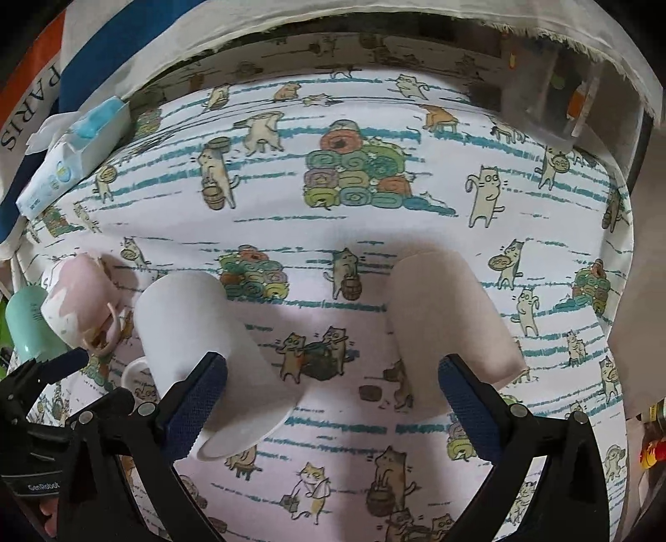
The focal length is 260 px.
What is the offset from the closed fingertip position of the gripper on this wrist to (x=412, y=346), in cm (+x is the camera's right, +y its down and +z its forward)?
(4.8, 0.4, 2.1)

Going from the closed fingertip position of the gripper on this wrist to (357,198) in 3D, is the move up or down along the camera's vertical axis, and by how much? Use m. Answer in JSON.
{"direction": "up", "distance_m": 0.094}

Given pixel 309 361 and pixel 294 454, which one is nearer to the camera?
pixel 294 454

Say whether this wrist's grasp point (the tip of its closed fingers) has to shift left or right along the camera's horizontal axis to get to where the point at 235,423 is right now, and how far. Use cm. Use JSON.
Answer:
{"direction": "left", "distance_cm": 4.9}

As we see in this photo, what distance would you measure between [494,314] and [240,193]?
7.51 inches

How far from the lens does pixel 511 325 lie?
19.8cm

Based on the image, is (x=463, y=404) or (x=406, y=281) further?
(x=406, y=281)

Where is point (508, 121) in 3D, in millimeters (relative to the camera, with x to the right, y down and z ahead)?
(137, -124, 134)

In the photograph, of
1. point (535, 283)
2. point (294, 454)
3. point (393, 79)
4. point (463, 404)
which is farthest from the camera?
point (535, 283)

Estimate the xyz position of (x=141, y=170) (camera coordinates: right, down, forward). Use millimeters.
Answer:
(-156, -90, 150)

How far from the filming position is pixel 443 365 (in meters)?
0.102

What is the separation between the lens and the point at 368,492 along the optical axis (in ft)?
0.407

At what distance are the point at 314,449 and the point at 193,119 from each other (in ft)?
0.945

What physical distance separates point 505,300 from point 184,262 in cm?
32.4

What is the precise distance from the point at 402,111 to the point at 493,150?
69 mm

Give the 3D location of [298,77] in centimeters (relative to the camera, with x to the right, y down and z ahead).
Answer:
(-3.3, -19.2, 18.3)

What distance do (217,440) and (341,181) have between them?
17.1 centimetres

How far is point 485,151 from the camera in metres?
0.136

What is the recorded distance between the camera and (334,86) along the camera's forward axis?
17.4 centimetres

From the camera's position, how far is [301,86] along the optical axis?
0.585 ft

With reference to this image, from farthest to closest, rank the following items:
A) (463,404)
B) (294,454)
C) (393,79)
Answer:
(393,79)
(294,454)
(463,404)

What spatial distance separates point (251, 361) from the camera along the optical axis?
0.417 ft

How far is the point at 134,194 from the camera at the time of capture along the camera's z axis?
16.4cm

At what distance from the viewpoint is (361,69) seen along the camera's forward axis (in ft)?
0.594

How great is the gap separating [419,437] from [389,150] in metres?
0.194

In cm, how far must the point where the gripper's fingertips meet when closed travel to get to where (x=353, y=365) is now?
6.6
